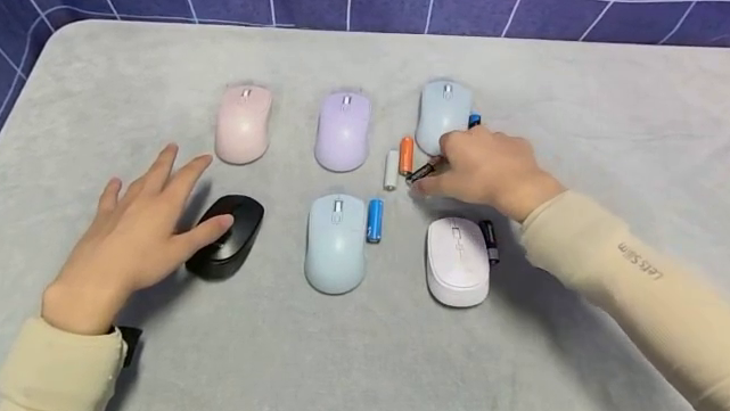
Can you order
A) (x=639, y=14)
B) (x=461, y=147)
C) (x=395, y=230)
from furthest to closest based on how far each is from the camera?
(x=639, y=14) > (x=395, y=230) > (x=461, y=147)

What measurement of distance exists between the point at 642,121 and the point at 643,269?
318 millimetres

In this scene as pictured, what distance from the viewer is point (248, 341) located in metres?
0.522

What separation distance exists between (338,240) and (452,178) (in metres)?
0.130

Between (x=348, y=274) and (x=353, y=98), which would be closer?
(x=348, y=274)

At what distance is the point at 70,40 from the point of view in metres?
0.681

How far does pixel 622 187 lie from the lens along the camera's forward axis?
0.603 m

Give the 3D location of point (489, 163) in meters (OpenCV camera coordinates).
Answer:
(0.109, -0.041, 0.475)

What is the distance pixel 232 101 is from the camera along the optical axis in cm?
60.9

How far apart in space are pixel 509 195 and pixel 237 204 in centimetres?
27.2

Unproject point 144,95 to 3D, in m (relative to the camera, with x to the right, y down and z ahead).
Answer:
(-0.265, -0.147, 0.640)

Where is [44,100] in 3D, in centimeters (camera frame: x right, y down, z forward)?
(-38.4, -13.9, 63.8)

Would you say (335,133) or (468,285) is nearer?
(468,285)

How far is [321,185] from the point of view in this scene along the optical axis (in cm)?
59.3

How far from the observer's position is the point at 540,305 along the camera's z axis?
0.539 meters

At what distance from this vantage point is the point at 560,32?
2.221ft

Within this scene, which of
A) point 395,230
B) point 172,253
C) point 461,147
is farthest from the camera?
point 395,230

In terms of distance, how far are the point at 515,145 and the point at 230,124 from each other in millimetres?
309

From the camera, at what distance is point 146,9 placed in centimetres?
67.9

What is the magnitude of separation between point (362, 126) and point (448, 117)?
0.326 feet

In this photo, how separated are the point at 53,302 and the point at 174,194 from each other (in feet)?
0.403

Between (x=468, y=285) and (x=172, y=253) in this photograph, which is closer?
(x=172, y=253)

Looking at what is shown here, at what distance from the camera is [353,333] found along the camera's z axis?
1.728 feet
